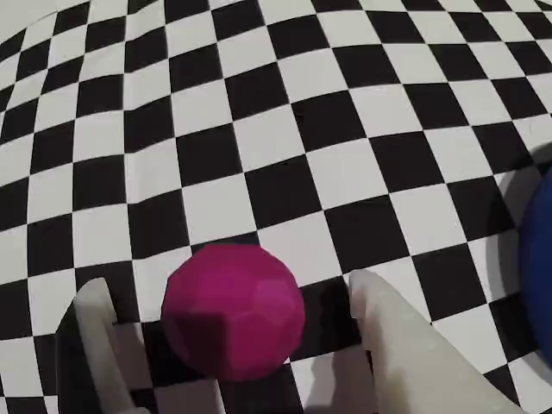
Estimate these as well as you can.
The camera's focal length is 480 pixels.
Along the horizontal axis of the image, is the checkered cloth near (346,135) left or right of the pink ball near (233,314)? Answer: right
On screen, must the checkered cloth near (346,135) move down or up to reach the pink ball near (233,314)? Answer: down
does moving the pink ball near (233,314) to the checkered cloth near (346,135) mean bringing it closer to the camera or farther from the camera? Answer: farther
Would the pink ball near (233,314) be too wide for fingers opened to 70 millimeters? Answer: no
